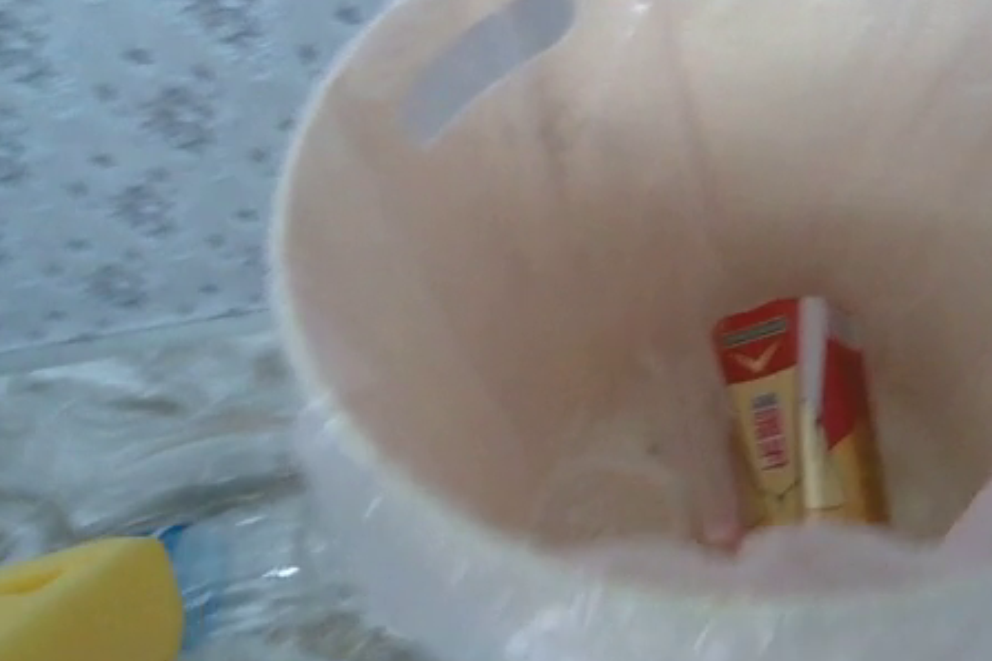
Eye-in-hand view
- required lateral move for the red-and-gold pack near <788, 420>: right
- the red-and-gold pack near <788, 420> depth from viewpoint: 16.0 inches
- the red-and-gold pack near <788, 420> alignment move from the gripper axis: right by 3.6 inches, then down by 7.0 inches
